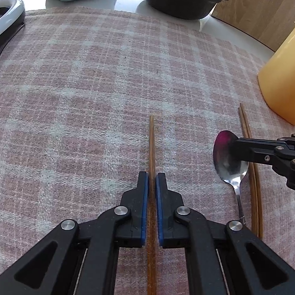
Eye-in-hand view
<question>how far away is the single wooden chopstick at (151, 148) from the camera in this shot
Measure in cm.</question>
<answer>Looks like 13.9 centimetres.</answer>
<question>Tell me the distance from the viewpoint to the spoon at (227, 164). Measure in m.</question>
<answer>It's 0.151 metres away.</answer>
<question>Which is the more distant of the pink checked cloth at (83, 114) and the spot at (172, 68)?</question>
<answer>The more distant is the spot at (172, 68).</answer>
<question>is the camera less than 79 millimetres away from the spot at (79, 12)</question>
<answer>No.</answer>
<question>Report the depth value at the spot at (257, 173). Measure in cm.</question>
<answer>Roughly 15.8 centimetres.</answer>
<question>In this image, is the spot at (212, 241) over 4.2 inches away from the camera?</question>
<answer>No.</answer>
